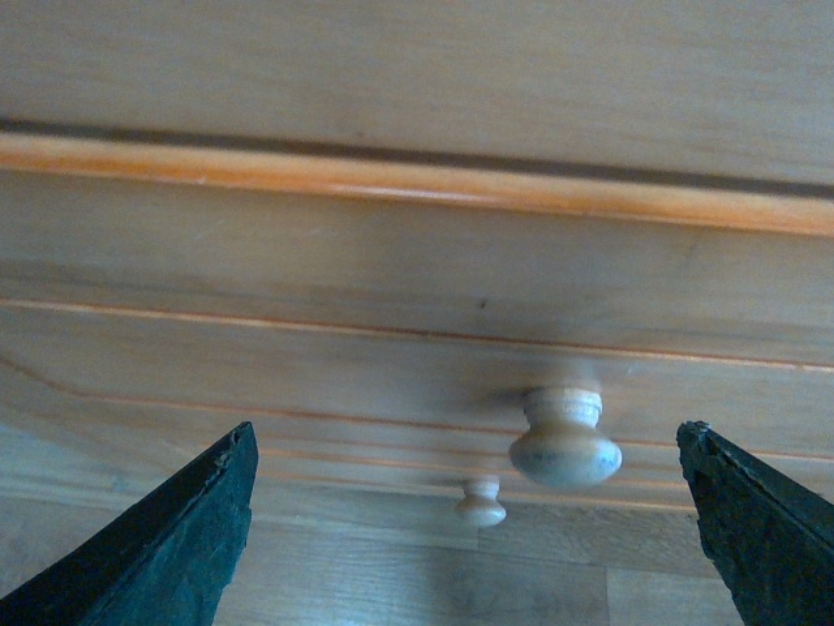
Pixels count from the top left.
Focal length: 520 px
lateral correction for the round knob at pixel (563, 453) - right by 22 millimetres
